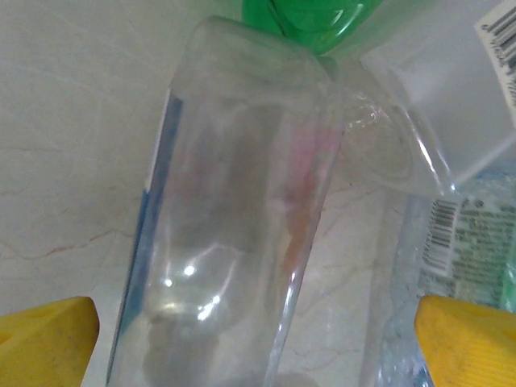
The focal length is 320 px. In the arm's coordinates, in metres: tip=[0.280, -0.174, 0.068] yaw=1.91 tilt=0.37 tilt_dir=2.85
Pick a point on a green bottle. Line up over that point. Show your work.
Green bottle: at (318, 23)
Spot straight below the gripper: (230, 257)
Error right in the image ~ 0.021 m
Error up in the image ~ 0.084 m
Image right, in the arm's axes = (cos(yaw), sin(yaw)) = (cos(1.91), sin(1.91)) = (-0.333, 0.943)
Image up, in the arm's axes = (-sin(yaw), cos(yaw)) = (-0.943, -0.333)
Move = error right * image right + error up * image up = 0.021 * (-0.333, 0.943) + 0.084 * (-0.943, -0.333) = (-0.086, -0.008) m
New position = tip + move = (0.280, -0.174) + (-0.086, -0.008) = (0.194, -0.182) m
Length of the move = sqrt((-0.086)**2 + (-0.008)**2) = 0.086 m
Lined up before the move (within 0.02 m)? 0.086 >= 0.02, so no
